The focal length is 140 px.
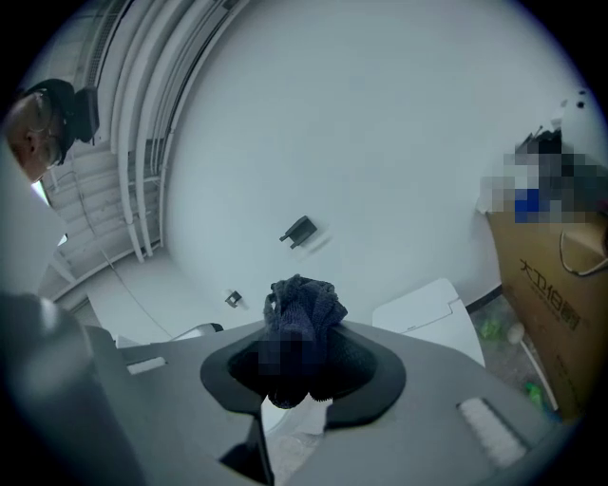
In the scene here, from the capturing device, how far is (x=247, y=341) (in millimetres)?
66

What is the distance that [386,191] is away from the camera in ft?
1.832

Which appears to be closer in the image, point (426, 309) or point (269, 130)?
point (426, 309)

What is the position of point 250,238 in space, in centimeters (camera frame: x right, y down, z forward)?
(-38.9, -6.0, 99.4)

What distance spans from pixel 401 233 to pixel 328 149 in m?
0.517

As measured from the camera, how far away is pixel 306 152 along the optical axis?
623mm

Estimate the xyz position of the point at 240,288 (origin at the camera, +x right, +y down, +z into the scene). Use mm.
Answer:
(-622, 402, 1308)

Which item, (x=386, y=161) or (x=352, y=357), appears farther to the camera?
(x=386, y=161)

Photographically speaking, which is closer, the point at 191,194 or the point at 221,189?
the point at 221,189

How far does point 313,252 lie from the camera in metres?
0.837

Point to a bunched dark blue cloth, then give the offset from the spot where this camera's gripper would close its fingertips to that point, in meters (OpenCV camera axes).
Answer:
(303, 302), offset (0.006, -0.016, -0.014)

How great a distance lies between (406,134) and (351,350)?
0.744m

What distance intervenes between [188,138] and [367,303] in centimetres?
191.4

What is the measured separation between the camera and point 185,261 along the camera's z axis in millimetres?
1698

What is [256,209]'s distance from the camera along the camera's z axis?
87.3cm

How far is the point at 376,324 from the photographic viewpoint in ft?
2.001

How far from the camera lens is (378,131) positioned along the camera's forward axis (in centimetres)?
46.5

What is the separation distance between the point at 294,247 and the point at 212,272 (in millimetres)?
1216
